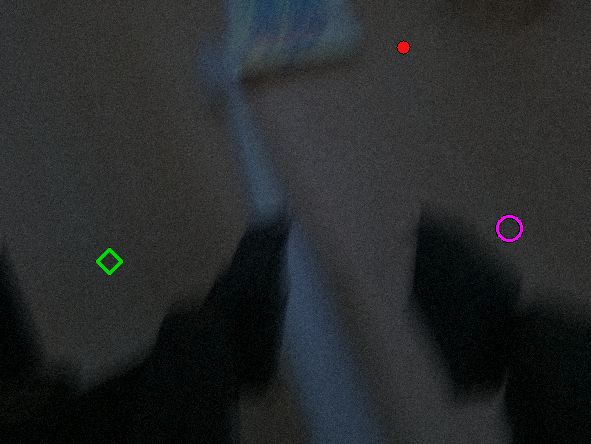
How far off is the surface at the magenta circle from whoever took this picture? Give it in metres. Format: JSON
{"estimate_m": 0.168}

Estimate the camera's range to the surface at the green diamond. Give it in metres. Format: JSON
{"estimate_m": 0.166}

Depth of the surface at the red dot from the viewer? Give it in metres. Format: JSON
{"estimate_m": 0.188}

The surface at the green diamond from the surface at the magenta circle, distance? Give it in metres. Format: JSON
{"estimate_m": 0.168}

